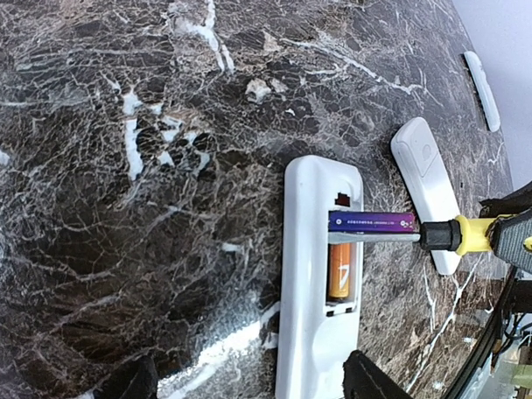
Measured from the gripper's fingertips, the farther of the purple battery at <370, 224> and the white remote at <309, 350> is the purple battery.
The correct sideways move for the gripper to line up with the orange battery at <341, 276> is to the right.
